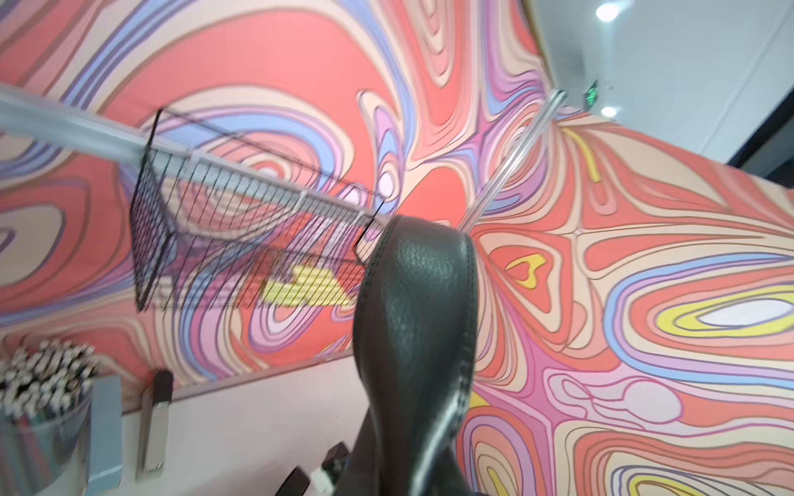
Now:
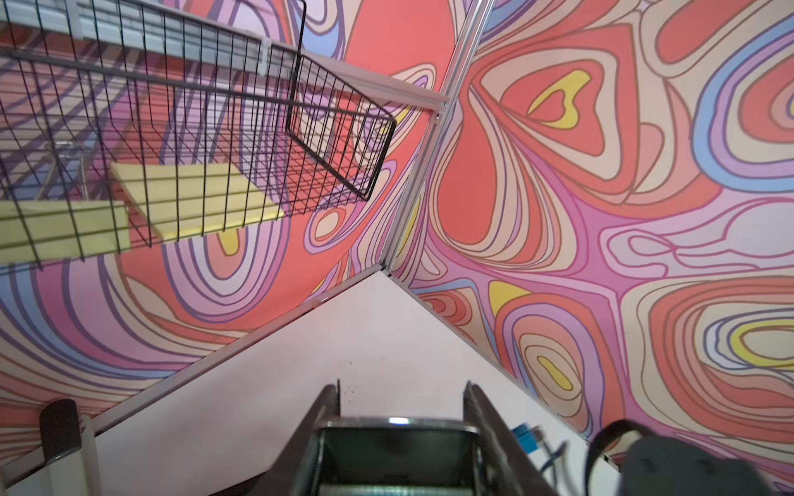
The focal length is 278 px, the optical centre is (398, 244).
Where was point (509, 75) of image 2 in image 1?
[497, 241]
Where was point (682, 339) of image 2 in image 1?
[596, 477]
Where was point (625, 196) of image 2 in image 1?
[562, 347]
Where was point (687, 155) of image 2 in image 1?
[600, 332]
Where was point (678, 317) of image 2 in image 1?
[593, 456]
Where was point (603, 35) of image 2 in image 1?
[555, 240]
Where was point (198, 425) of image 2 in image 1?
[227, 422]
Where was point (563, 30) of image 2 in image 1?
[532, 227]
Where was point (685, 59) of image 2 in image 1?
[600, 271]
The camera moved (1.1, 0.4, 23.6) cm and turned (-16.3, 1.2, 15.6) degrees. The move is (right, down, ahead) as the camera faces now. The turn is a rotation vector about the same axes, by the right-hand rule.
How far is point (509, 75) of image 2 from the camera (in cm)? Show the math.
Same point in image 1: (497, 241)
Lens distortion: small, but non-square pixels can throw off triangulation
Depth ≈ 56.9 cm
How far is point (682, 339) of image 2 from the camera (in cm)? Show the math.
Same point in image 1: (596, 477)
Lens distortion: small, but non-square pixels can throw off triangulation
Depth ≈ 50.7 cm
